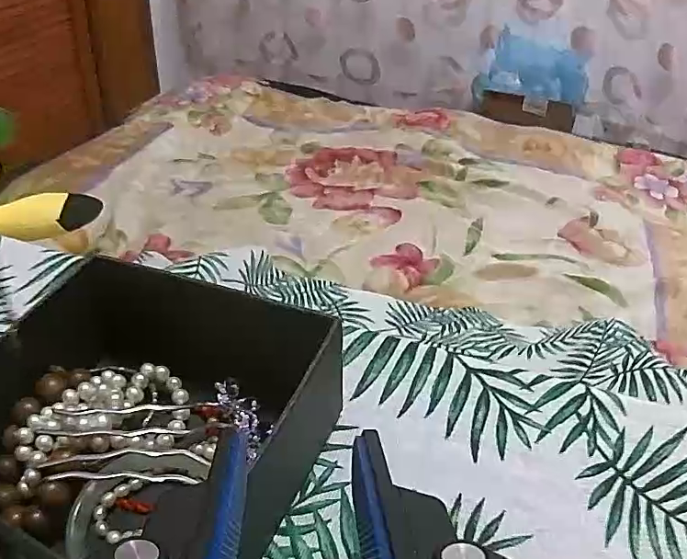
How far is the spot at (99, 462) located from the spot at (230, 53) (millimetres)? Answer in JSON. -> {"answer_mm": 2210}
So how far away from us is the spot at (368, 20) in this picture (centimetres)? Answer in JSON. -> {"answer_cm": 189.4}
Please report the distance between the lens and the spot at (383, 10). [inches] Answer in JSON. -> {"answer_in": 73.1}
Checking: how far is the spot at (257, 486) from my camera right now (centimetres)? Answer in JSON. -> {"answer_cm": 16.6}
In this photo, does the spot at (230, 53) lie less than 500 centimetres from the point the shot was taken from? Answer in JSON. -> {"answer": true}
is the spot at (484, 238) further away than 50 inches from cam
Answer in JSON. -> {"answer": false}
